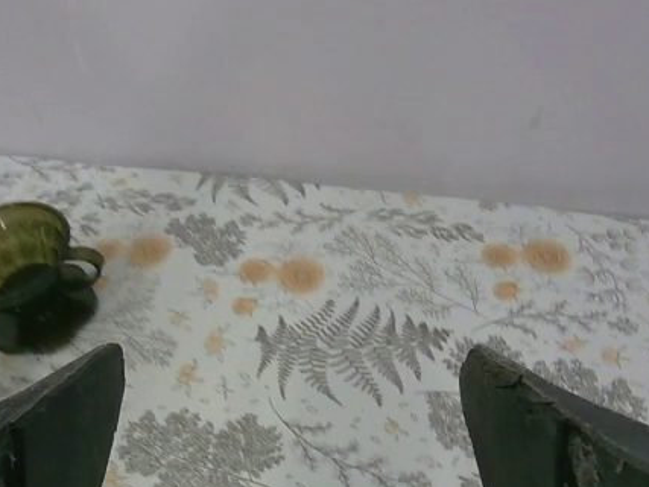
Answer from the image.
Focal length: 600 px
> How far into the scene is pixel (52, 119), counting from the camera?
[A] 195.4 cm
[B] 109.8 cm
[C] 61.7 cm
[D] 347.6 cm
[C]
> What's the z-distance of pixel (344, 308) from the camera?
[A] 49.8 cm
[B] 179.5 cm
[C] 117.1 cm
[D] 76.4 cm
[A]
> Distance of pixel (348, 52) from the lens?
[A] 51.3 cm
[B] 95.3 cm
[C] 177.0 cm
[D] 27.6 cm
[A]
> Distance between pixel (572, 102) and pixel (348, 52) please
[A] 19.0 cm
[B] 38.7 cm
[A]
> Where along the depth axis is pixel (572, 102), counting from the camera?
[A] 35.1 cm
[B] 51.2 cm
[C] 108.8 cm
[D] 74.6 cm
[B]
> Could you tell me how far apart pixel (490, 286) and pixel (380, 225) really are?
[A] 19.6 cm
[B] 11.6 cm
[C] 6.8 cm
[B]
